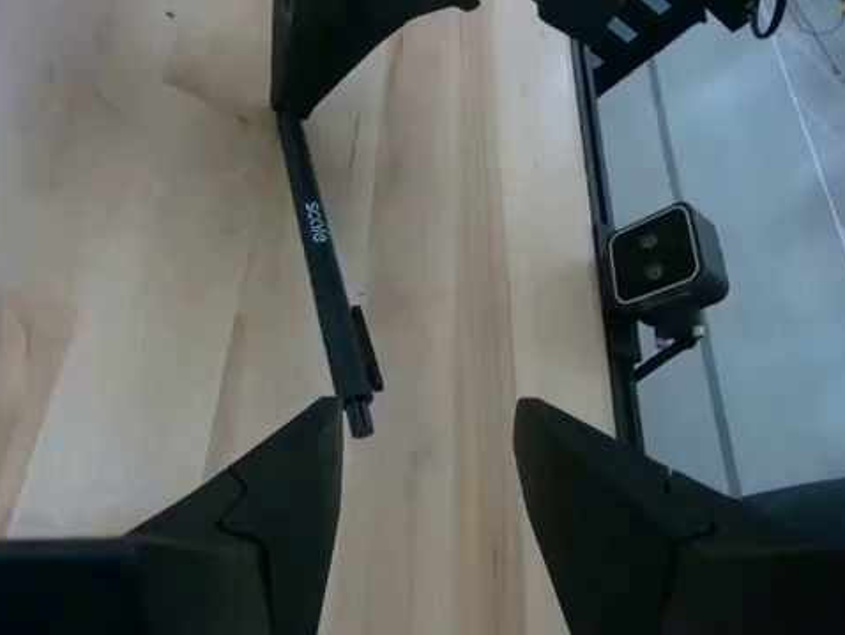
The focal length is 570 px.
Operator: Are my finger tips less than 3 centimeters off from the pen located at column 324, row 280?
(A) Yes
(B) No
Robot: (B)
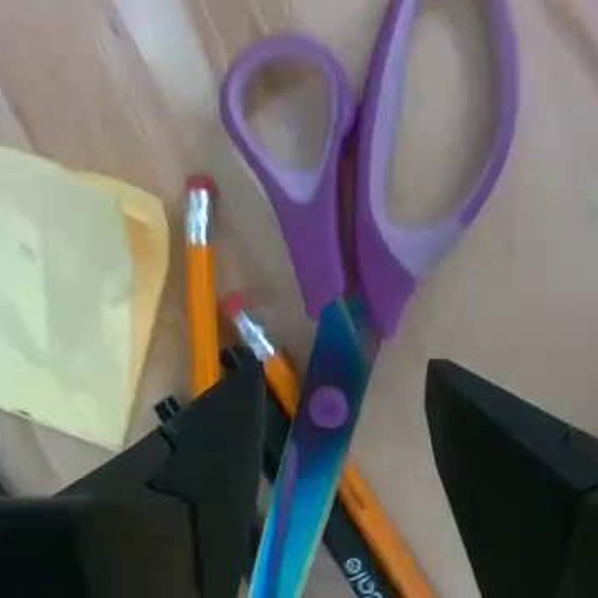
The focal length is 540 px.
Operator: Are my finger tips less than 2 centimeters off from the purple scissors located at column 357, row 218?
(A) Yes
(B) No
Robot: (B)
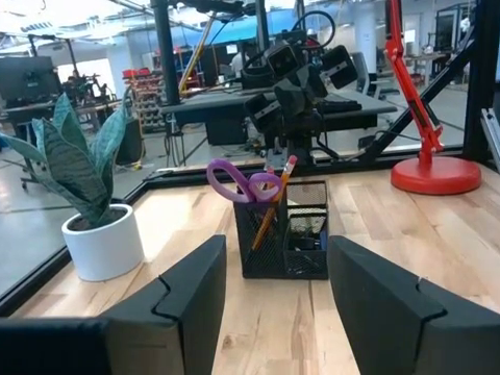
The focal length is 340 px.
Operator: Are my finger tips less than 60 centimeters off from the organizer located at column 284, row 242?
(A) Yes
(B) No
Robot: (A)
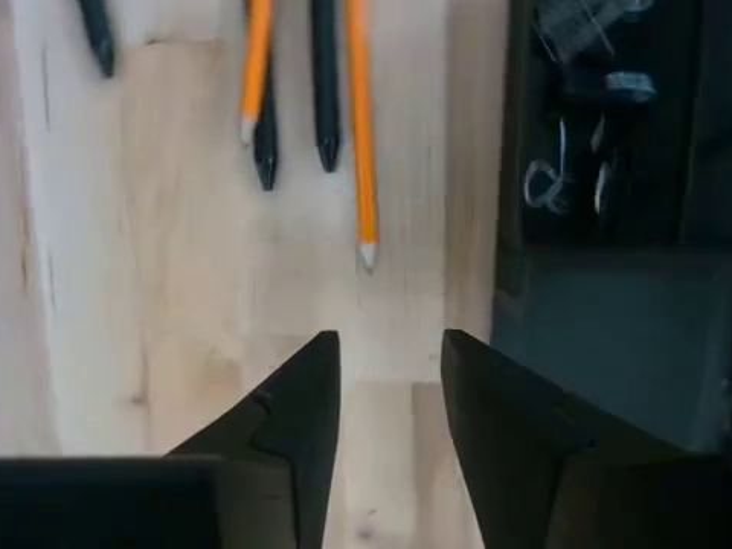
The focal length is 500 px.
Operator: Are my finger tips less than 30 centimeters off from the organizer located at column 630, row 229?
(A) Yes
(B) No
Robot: (A)
